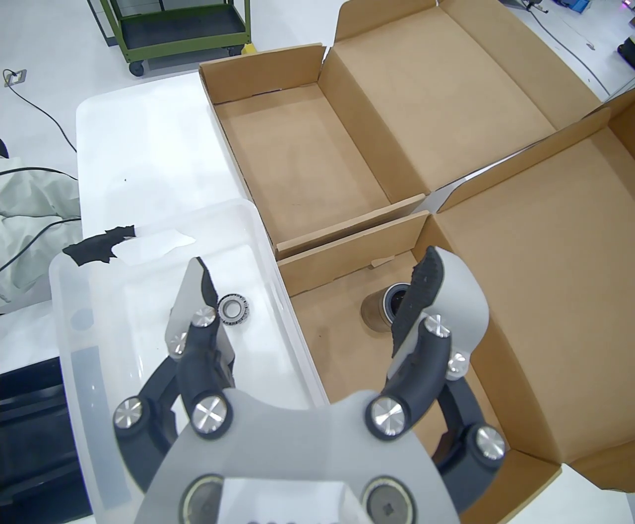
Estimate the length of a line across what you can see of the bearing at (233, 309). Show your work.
Physical size: about 3.6 cm
Opposite edges: (233, 294), (233, 325)
Apparent size = 325 - 294 = 31 px
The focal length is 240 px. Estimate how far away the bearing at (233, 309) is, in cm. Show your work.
Depth = focal length * physical size / apparent size = 240 * 3.6 / 31 = 27.9 cm
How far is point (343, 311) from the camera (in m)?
0.31
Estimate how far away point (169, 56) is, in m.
1.23
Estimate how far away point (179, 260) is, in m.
0.31
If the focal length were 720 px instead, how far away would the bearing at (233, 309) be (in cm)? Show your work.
Depth = focal length * physical size / apparent size = 720 * 3.6 / 31 = 83.6 cm
